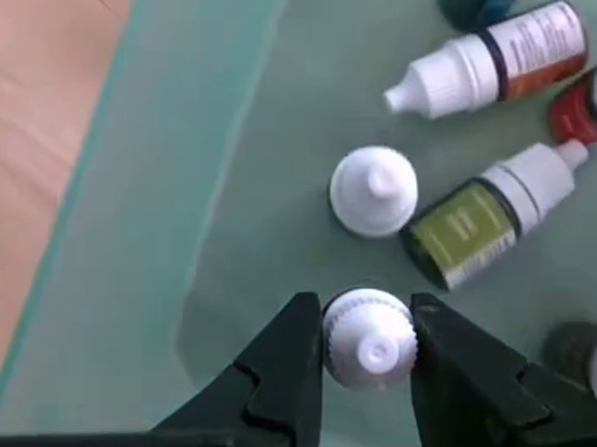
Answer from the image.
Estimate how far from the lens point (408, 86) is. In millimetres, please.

Close to 138 millimetres.

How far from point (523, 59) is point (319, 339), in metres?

Roughly 0.090 metres in a straight line.

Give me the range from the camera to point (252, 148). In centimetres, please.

Point (252, 148) sits about 15.0 centimetres away.

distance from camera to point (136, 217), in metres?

Maybe 0.150 metres.

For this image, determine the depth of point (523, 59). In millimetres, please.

Approximately 132 millimetres.

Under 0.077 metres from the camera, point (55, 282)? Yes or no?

No

